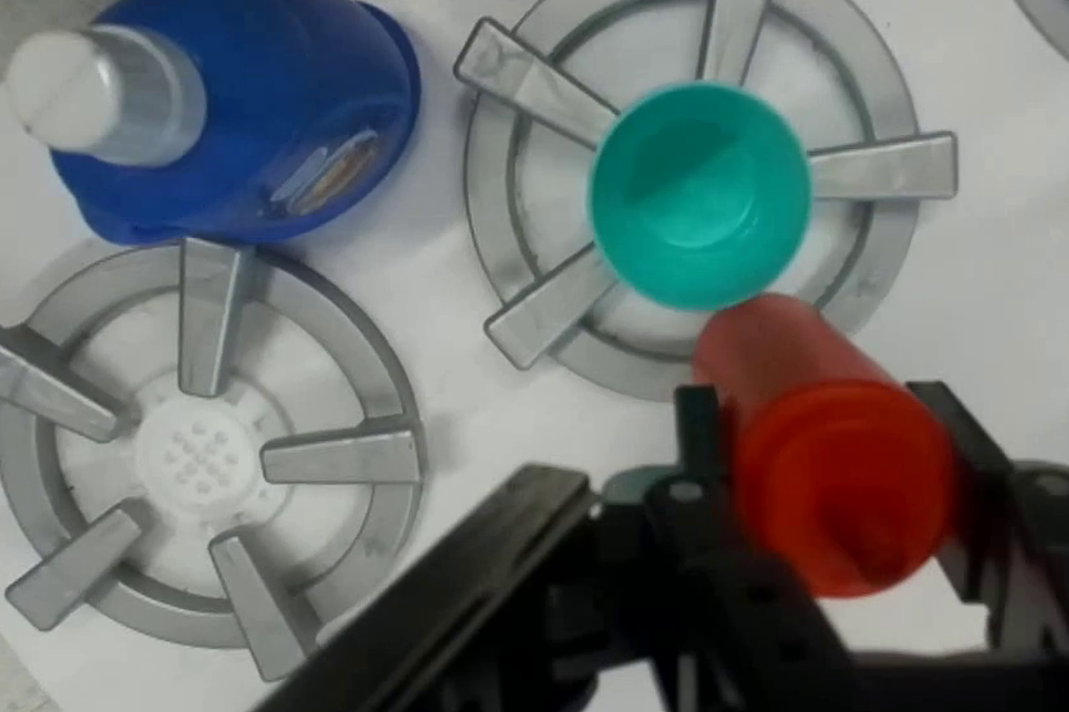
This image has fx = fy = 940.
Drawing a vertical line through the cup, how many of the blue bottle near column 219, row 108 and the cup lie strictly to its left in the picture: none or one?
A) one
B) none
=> A)
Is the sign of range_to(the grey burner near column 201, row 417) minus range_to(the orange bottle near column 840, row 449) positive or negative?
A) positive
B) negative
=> A)
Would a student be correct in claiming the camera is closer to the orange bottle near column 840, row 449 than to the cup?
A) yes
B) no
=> A)
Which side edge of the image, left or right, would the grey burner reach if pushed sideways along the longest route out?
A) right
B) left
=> A)
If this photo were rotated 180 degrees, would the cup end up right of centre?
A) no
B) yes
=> A)
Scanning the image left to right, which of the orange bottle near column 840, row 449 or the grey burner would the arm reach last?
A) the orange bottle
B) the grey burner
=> A)
